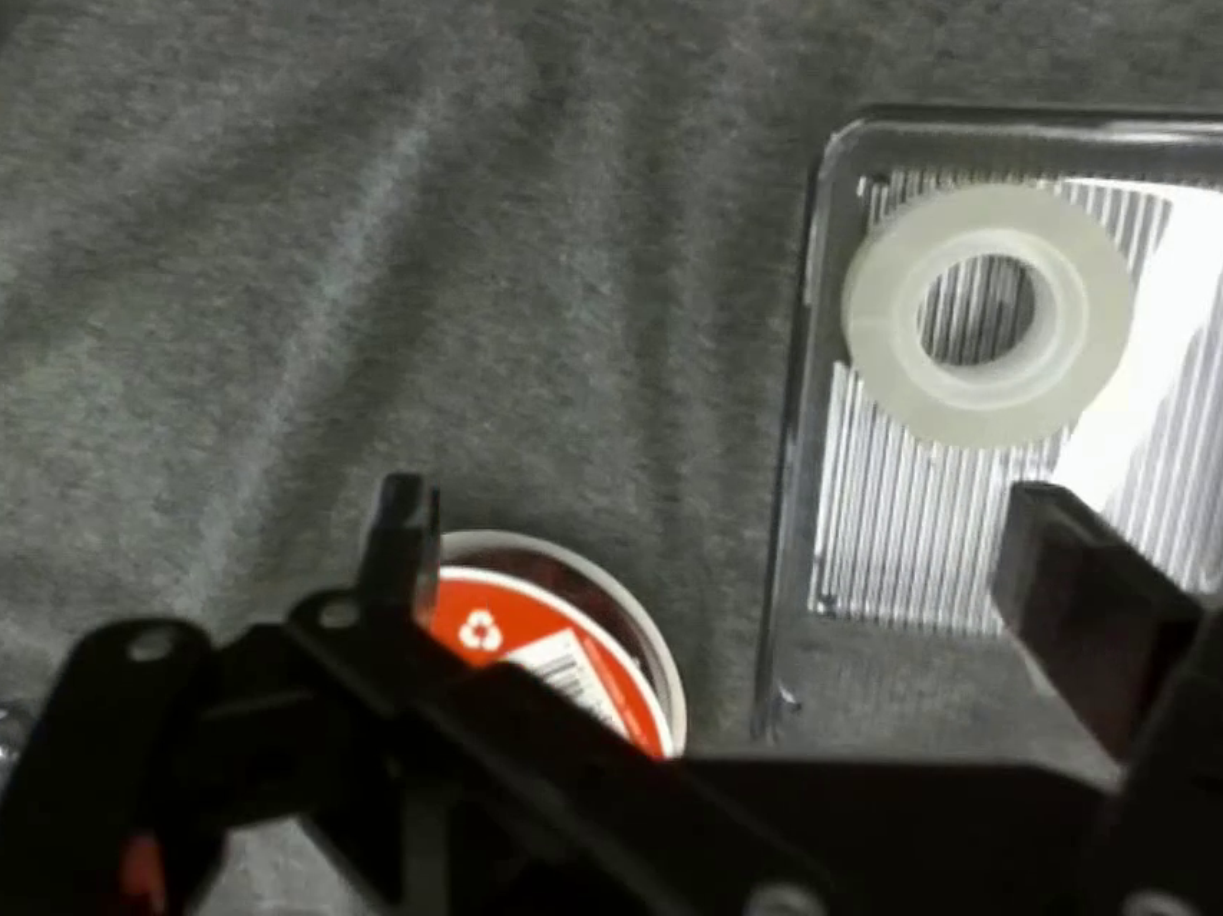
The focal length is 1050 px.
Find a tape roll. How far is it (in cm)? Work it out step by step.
Location: (1000, 402)
Edges: (842, 316), (1130, 316)
Size in the image = 1130 - 842 = 288 px
Actual size ≈ 6.0 cm
Distance from the camera = focal length × actual size / size in the image = 1050 × 6.0 / 288 = 21.9 cm
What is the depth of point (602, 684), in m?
0.251
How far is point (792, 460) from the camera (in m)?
0.252
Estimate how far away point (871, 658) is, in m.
0.263
